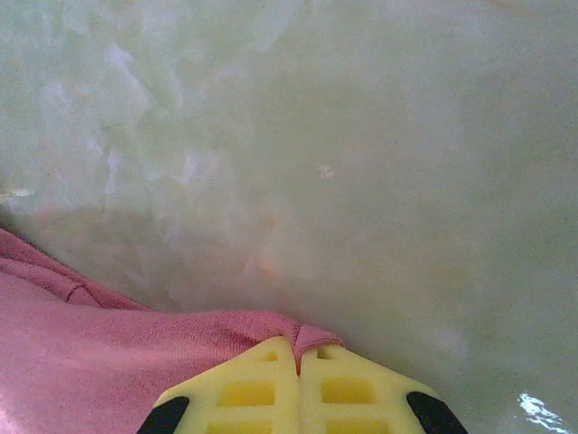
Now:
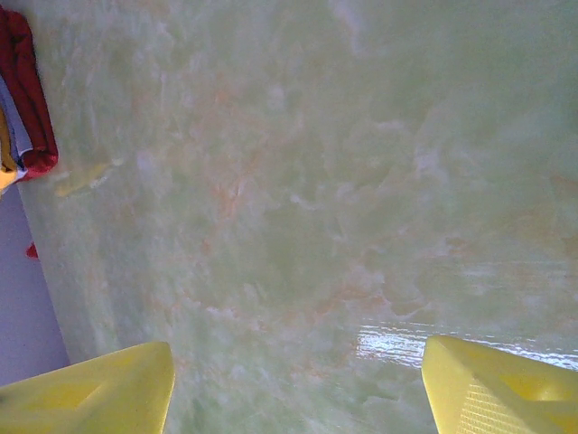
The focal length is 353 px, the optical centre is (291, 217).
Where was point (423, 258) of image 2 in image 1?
out of view
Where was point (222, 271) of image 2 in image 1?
out of view
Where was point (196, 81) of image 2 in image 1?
[198, 207]
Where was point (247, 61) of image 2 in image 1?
[362, 232]
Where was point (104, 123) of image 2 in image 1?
out of view
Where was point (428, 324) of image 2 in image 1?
out of view
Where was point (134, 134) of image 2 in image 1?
[44, 228]
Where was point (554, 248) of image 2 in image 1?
out of view
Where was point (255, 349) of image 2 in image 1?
out of view
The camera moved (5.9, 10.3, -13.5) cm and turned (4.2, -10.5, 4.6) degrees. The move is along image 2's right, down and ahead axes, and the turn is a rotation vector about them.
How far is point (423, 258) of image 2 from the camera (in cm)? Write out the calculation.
Match in image 1: out of view, so can't triangulate
Depth by eye ≈ 16.8 cm
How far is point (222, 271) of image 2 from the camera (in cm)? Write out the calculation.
Match in image 1: out of view, so can't triangulate
Depth by eye ≈ 27.7 cm
